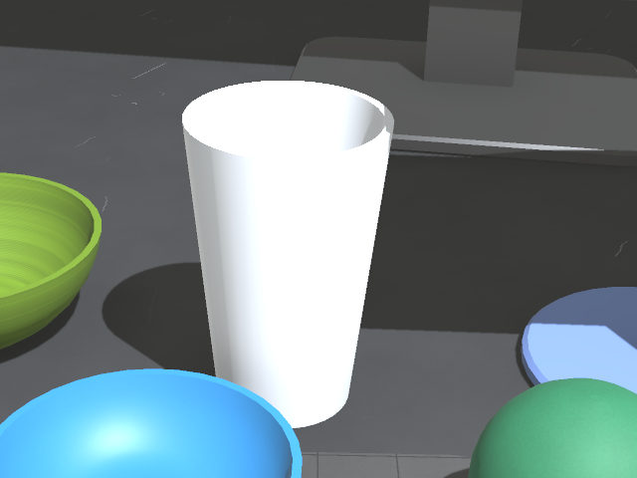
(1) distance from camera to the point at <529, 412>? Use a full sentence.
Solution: The distance from the camera to the point at <529, 412> is 0.331 m.
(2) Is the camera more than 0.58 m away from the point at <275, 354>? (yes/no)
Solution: No.
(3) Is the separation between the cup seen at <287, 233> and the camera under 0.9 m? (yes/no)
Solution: Yes.
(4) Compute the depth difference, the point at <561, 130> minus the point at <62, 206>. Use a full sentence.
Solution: The depth offset of the point at <561, 130> relative to the point at <62, 206> is 0.156 m.
